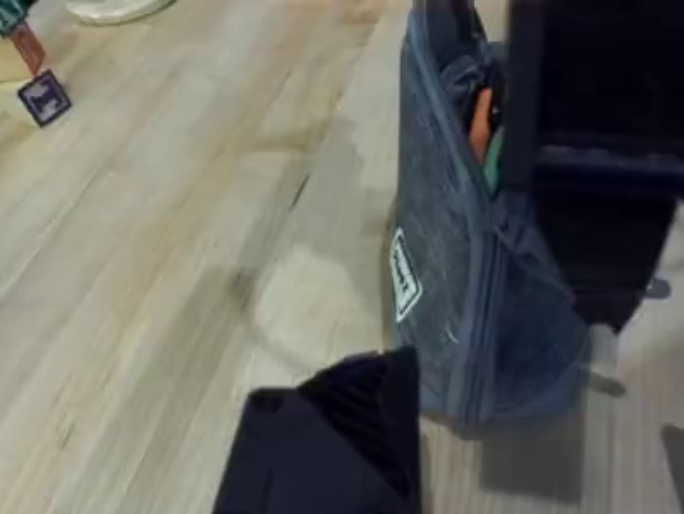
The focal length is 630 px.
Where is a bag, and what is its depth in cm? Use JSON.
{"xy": [488, 320], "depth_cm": 21.8}
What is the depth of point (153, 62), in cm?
46.6
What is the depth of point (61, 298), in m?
0.33
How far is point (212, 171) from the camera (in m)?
0.39
